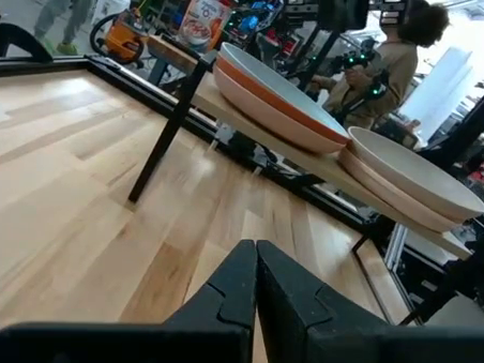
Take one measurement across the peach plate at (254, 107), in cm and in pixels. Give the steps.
Actual size ≈ 15.4 cm
Opposite edges: (215, 81), (331, 152)
Size in pixels = √((331 − 215)² + (152 − 81)²) = 136 px
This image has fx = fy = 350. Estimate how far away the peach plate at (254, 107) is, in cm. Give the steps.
Distance = focal length × actual size / size in pixels = 350 × 15.4 / 136 = 39.6 cm
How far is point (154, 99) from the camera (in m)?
0.73
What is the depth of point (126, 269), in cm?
31.7
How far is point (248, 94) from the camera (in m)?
0.36
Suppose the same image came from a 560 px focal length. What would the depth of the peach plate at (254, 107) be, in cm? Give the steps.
Distance = focal length × actual size / size in pixels = 560 × 15.4 / 136 = 63.4 cm
